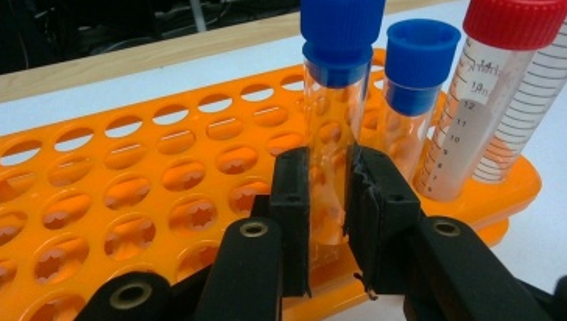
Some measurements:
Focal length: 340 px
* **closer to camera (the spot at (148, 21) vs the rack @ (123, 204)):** the rack @ (123, 204)
